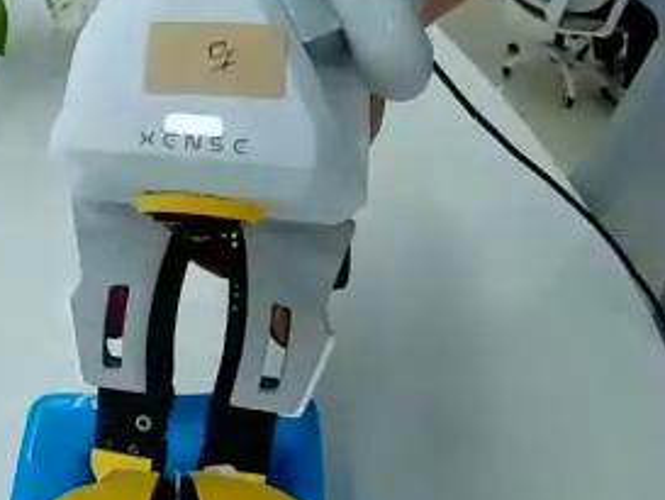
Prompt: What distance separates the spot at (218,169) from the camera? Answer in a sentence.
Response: The camera is separated from the spot at (218,169) by 87 millimetres.

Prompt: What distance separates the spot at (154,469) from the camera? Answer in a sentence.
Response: The camera is separated from the spot at (154,469) by 152 millimetres.

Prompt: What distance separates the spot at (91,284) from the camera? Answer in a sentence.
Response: The camera is separated from the spot at (91,284) by 148 millimetres.

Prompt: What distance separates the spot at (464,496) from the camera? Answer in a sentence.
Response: The camera is separated from the spot at (464,496) by 232 millimetres.

